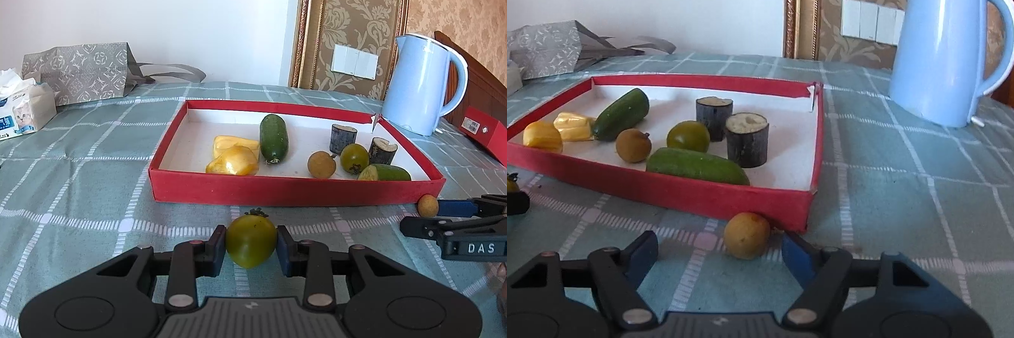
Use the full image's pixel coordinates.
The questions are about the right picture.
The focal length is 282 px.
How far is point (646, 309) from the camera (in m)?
0.06
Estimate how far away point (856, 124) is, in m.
0.30
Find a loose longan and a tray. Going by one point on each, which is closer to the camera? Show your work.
Loose longan: pixel (747, 235), depth: about 14.8 cm
Tray: pixel (668, 188), depth: about 17.8 cm
Depths: 14.8 < 17.8
Closer: loose longan
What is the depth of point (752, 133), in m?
0.21
